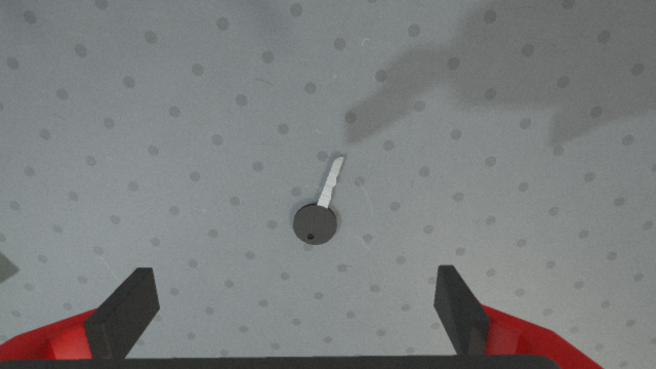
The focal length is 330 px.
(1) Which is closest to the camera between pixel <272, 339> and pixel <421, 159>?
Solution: pixel <421, 159>
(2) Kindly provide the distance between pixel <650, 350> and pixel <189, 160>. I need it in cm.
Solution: 33.0 cm
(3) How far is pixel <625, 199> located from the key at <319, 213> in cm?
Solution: 17.8 cm
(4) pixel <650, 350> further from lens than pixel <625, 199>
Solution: yep
